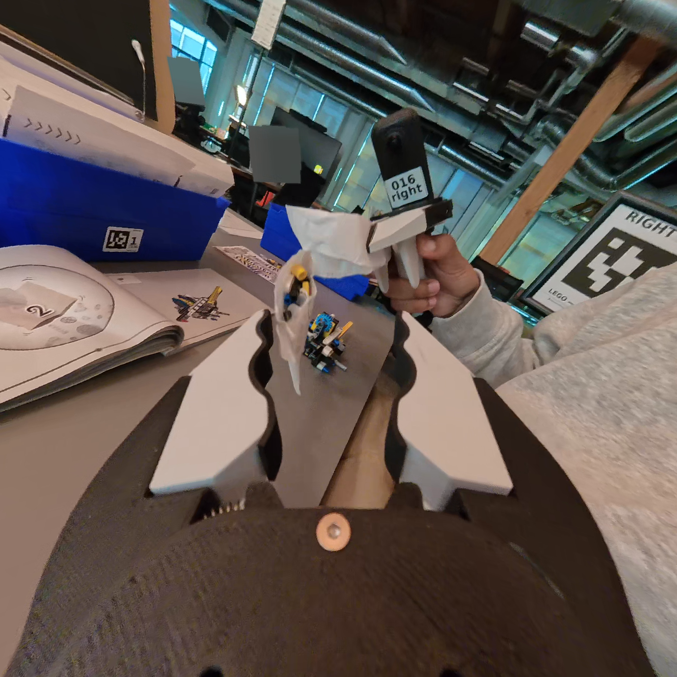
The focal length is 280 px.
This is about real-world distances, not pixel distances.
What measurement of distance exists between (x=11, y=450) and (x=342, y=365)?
0.964 ft

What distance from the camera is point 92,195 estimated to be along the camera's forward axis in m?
0.261

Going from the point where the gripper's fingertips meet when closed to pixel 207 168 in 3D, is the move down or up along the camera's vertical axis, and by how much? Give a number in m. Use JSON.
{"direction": "up", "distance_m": 0.194}

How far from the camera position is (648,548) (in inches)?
5.22

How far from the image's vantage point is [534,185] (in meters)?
2.477

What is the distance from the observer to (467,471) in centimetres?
6.4

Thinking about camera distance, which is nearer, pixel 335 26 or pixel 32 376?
pixel 32 376

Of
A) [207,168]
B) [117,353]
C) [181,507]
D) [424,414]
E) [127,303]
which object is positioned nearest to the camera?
[181,507]

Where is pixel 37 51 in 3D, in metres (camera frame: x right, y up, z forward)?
(-0.332, 0.317, 0.314)

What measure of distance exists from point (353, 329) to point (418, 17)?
201.08 inches

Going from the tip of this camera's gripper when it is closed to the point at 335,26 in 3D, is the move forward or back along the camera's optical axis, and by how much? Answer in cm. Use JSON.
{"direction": "forward", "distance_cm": 387.8}

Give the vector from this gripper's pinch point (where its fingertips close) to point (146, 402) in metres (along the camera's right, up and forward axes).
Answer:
(-0.136, -0.060, 0.049)

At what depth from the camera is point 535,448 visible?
0.227 feet

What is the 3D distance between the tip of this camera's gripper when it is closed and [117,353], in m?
0.161

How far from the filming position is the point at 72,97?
234mm

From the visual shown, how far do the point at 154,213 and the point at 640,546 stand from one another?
18.53 inches

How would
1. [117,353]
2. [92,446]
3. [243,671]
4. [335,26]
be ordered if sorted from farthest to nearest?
1. [335,26]
2. [117,353]
3. [92,446]
4. [243,671]

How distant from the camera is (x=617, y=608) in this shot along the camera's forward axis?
45 mm

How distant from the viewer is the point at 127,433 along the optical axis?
0.177m

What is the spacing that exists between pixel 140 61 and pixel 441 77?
5.006 meters

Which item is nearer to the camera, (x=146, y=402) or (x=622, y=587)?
(x=622, y=587)

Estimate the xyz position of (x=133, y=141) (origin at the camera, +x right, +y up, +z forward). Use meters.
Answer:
(-0.188, 0.180, 0.260)

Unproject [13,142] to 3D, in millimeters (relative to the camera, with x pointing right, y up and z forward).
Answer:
(-225, 136, 197)

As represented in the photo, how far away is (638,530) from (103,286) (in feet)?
1.231

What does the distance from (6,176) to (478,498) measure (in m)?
0.343

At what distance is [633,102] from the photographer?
82.22 inches

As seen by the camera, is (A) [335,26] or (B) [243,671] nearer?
(B) [243,671]
